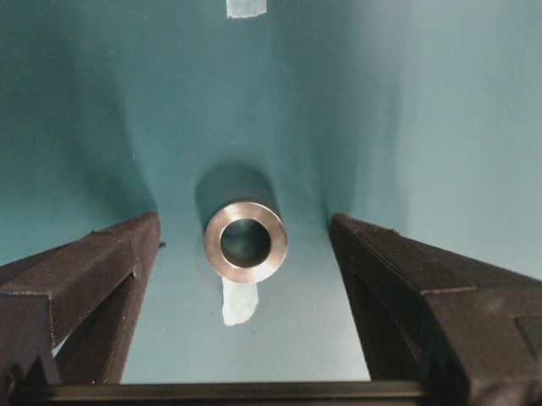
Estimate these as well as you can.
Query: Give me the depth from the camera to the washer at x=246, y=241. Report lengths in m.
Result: roughly 0.15 m
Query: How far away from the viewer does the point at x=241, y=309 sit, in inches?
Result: roughly 6 in
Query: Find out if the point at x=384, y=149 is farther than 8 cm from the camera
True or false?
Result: true
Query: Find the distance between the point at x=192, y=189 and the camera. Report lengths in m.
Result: roughly 0.16 m
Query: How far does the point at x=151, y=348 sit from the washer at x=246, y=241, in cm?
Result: roughly 4 cm
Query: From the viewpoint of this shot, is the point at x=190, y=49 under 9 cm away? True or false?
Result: false
